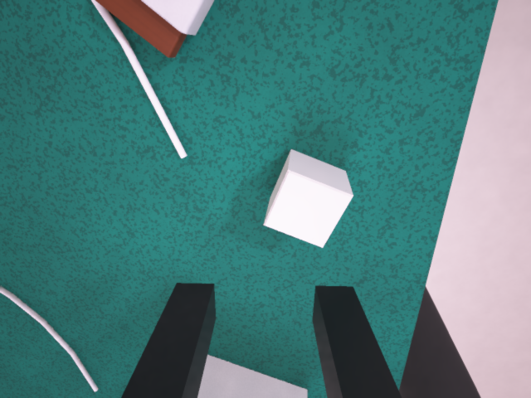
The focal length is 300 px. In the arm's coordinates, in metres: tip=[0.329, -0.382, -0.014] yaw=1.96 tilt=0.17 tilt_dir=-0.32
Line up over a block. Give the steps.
Block: at (308, 199)
Spot straight below the gripper: (278, 218)
Offset right in the picture ~ 0.011 m
Offset up in the picture ~ 0.009 m
Picture right, in the arm's axes = (cos(yaw), sin(yaw)) = (cos(1.96), sin(1.96)) = (-0.379, 0.925)
Picture up, in the arm's axes = (-sin(yaw), cos(yaw)) = (-0.925, -0.379)
Move = offset right * picture right + offset up * picture up = 0.011 * (-0.379, 0.925) + 0.009 * (-0.925, -0.379) = (-0.012, 0.007) m
New position = tip + move = (0.329, -0.382) + (-0.012, 0.007) = (0.317, -0.375) m
Distance to move = sqrt((-0.012)**2 + 0.007**2) = 0.014 m
Lined up before moving (within 0.02 m)? 0.014 < 0.02, so yes
